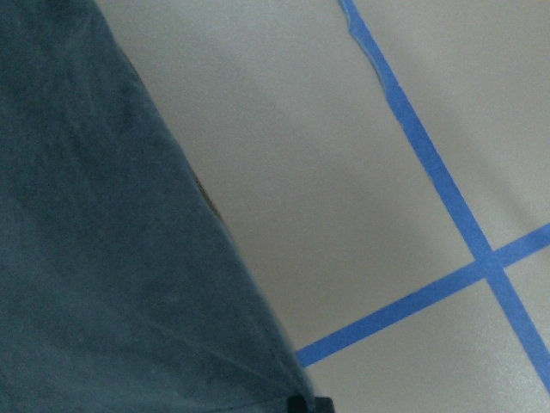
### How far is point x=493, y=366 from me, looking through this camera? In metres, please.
0.207m

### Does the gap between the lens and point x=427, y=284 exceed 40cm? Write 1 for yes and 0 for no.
0

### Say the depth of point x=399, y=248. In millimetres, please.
211mm

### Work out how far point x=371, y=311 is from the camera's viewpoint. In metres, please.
0.213m

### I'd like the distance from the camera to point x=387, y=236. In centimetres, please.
21.2cm

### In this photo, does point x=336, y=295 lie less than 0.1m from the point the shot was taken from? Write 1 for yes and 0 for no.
0

